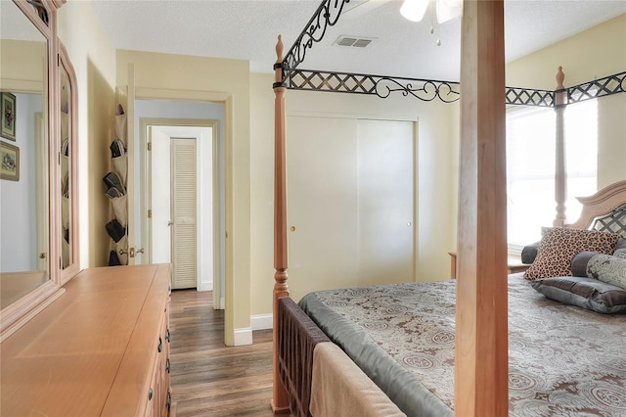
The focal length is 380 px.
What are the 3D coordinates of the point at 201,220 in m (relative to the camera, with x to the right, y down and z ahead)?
(-1.52, 0.17, 5.18)

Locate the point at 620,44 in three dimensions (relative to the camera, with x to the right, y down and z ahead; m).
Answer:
(2.09, -1.12, 2.60)

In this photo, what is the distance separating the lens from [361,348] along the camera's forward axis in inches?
58.8

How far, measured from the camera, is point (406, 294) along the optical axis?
2209 mm

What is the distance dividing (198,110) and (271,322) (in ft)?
8.28

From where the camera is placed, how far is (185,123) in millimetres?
4379

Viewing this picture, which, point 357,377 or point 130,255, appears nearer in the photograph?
point 357,377

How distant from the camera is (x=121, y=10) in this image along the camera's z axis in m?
2.43

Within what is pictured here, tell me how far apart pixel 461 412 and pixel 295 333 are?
48.6 inches

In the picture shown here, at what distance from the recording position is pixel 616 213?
2.53 m

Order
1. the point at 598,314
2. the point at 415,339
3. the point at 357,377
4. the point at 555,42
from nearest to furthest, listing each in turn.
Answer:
the point at 357,377
the point at 415,339
the point at 598,314
the point at 555,42

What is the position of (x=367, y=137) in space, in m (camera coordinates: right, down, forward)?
(0.58, -0.75, 4.06)

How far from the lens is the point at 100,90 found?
253cm

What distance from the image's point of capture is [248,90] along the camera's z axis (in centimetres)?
338

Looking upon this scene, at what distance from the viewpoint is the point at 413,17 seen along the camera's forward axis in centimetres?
181

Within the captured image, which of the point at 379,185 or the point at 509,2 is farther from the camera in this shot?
the point at 379,185

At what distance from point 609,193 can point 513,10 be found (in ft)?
4.55

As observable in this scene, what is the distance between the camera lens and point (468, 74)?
0.66 m

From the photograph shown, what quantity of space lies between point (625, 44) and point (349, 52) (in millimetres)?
1910

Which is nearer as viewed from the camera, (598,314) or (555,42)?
(598,314)

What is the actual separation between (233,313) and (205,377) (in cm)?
69

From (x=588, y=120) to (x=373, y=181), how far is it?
191cm

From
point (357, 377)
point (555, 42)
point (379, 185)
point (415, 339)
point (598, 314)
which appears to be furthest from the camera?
point (379, 185)
